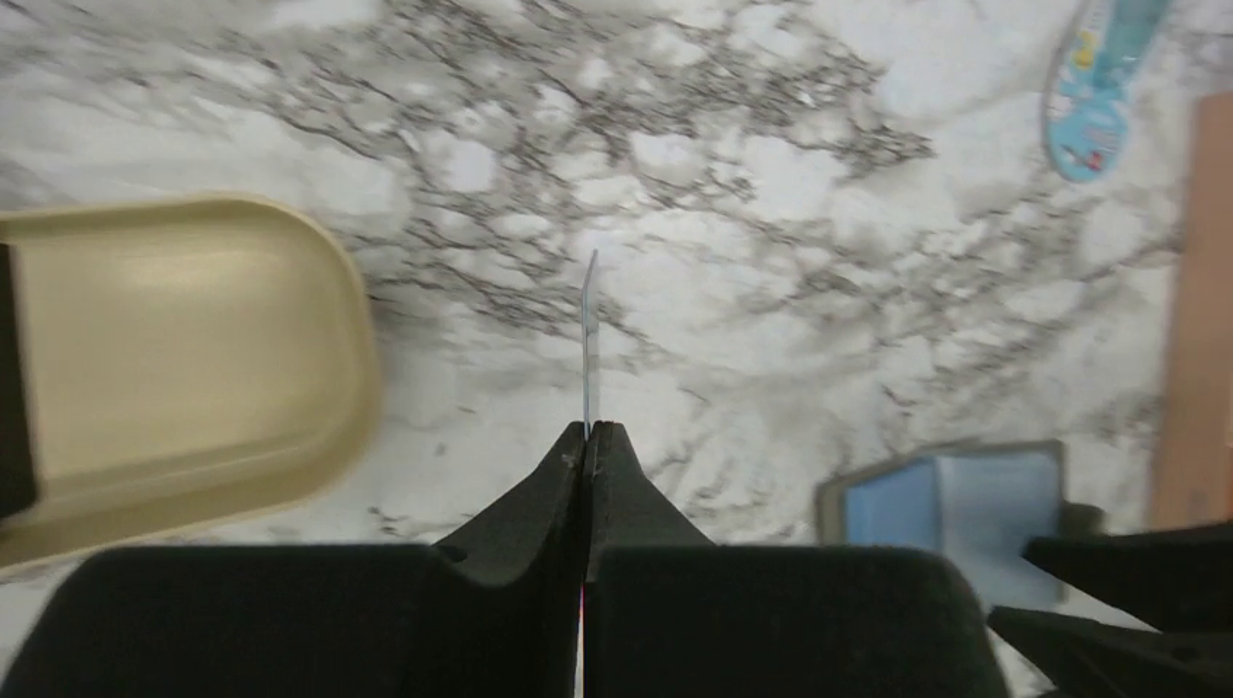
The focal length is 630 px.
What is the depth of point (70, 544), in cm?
20.8
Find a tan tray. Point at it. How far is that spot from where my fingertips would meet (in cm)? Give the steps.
Where the fingertips would meet: at (591, 435), depth ≈ 14.9 cm
Tan tray: at (198, 384), depth ≈ 22.7 cm
Ahead = object depth − fingertip depth = 22.7 − 14.9 = 7.8 cm
Right of the fingertips ≈ -14.7 cm
Down from the fingertips ≈ -0.8 cm
Distance = √(ahead² + right² + down²) = √(7.8² + (-14.7)² + (-0.8)²) = 16.7 cm
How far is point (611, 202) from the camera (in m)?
0.281
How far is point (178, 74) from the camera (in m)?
0.213
